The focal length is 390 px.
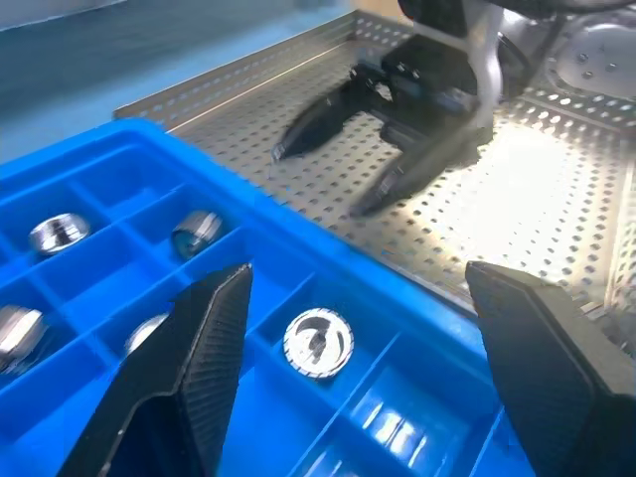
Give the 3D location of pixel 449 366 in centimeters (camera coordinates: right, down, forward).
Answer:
(6.3, 6.0, 18.8)

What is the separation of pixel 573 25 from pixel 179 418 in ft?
0.983

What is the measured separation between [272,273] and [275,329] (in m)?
0.044

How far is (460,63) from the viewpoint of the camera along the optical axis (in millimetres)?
201

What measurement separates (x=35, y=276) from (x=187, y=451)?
193 millimetres

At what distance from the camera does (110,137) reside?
0.262 metres

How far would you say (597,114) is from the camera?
467mm

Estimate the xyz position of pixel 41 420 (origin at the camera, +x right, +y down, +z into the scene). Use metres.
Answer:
(-0.132, 0.085, 0.185)

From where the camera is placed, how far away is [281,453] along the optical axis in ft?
0.598

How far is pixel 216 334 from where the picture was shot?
77 mm

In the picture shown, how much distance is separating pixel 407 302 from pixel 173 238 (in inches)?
5.89

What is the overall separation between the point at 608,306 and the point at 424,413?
171mm

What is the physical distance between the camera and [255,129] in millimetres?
394

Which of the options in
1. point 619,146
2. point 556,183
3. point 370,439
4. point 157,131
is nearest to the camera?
point 370,439

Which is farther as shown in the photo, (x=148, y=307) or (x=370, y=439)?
(x=148, y=307)

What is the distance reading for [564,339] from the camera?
2.63 inches

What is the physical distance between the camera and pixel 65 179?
24.8cm

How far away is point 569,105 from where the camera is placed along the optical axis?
1.566 feet

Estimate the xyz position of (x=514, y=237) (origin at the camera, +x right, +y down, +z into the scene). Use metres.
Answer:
(0.161, -0.004, 0.320)

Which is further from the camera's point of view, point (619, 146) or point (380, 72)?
point (619, 146)

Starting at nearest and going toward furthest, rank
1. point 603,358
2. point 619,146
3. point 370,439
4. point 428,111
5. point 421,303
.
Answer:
1. point 603,358
2. point 370,439
3. point 421,303
4. point 428,111
5. point 619,146

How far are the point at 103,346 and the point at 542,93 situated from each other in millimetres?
546

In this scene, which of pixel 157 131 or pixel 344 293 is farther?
pixel 157 131
